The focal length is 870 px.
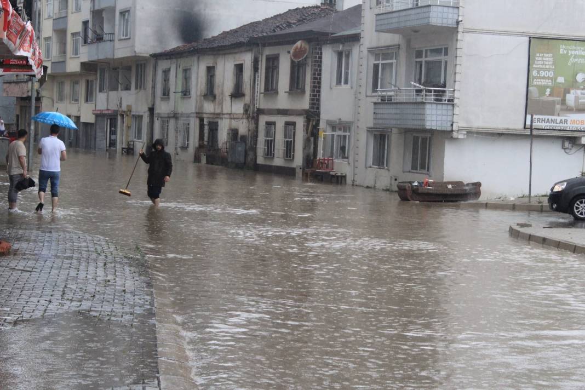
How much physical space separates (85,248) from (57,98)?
60517mm

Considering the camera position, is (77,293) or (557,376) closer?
(557,376)

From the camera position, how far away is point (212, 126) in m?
47.7

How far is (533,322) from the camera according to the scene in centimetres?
845

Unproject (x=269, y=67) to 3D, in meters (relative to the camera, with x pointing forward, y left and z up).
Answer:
(41.97, 1.12, 6.17)

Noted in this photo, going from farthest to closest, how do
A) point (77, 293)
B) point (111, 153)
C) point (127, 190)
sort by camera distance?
point (111, 153) → point (127, 190) → point (77, 293)

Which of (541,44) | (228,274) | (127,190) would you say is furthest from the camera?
(541,44)

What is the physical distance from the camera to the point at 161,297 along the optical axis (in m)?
8.99

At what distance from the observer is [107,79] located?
60188 millimetres

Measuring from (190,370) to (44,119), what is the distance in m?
16.0

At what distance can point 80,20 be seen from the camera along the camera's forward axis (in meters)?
61.3

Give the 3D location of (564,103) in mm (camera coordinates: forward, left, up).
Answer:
(29062, -9085, 3046)

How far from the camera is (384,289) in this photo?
10148mm

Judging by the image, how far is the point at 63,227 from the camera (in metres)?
14.8

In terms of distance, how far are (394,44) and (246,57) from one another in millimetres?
13351

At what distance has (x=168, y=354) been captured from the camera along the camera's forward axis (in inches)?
251

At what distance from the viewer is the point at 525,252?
14320 millimetres

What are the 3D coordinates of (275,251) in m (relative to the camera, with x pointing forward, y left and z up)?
(13.08, 0.25, -0.85)

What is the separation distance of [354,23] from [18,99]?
43.6 meters

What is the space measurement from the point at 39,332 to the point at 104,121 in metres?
56.4

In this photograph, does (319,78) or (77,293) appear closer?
(77,293)

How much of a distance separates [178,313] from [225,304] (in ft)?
2.11

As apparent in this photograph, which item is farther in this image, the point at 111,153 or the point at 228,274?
the point at 111,153
